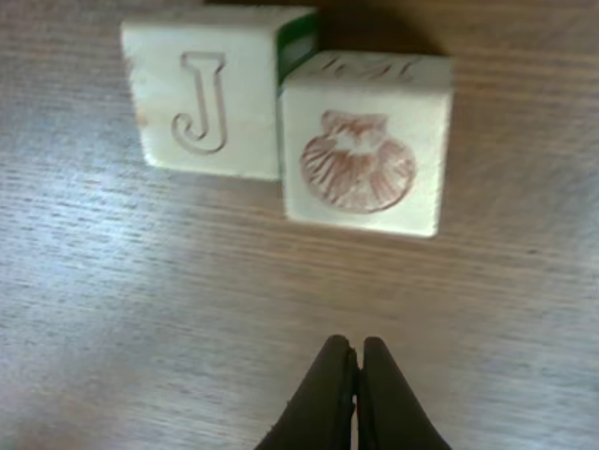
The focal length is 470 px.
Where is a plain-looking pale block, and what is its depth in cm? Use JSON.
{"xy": [364, 100], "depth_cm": 8.2}
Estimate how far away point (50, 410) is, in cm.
20.2
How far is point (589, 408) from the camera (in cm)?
14.2
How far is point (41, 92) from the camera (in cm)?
13.1
